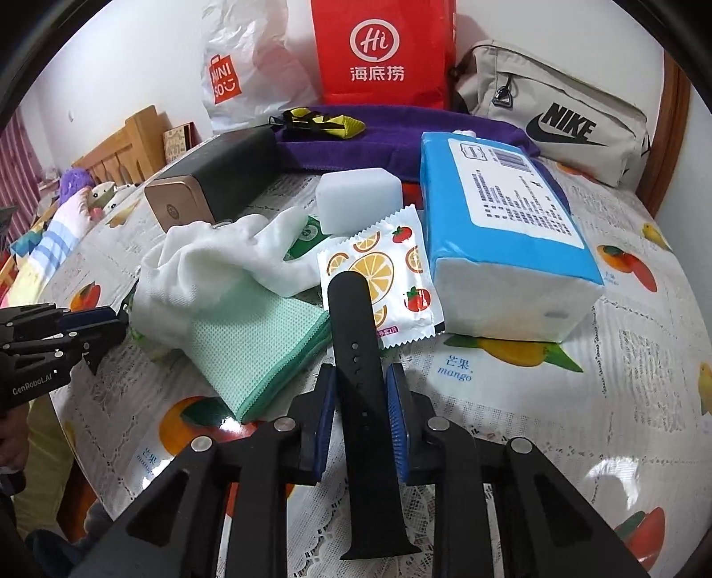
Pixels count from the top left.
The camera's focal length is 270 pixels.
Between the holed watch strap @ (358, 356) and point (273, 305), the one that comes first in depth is the holed watch strap @ (358, 356).
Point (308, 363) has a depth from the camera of 5.2 in.
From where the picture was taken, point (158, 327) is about 4.4 in away.
